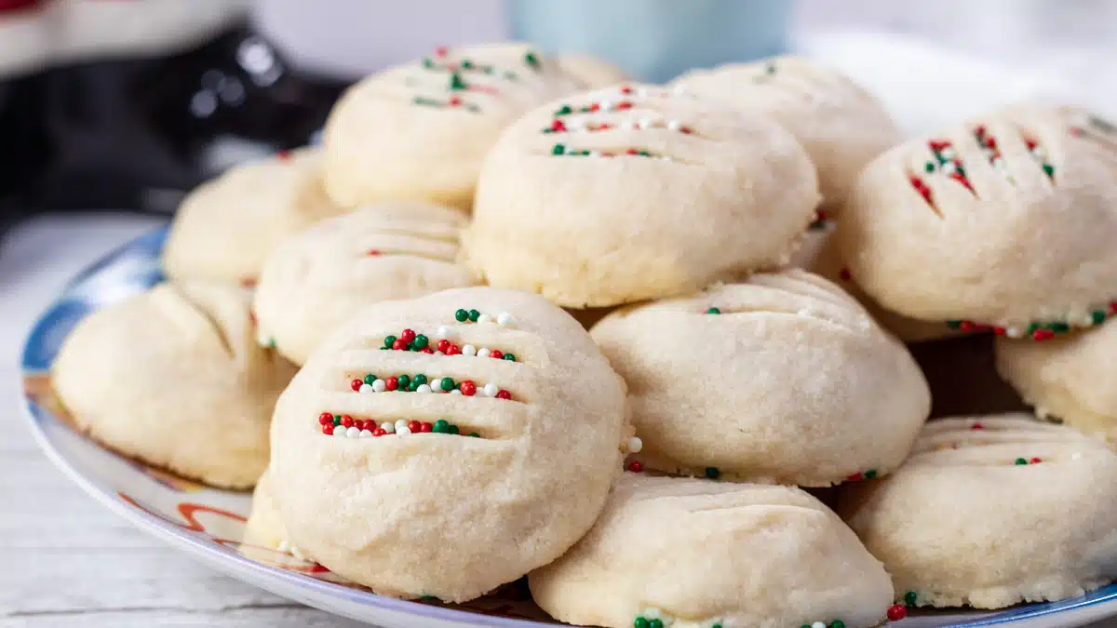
Set the gripper width for the shortbread cookie near <449, 442>: how wide is it?
A) 4 cm B) 3 cm
A) 4 cm
Checking: how far is the shortbread cookie near <449, 442> from my camera right now?
A) 116 cm B) 65 cm C) 21 cm D) 37 cm
C) 21 cm
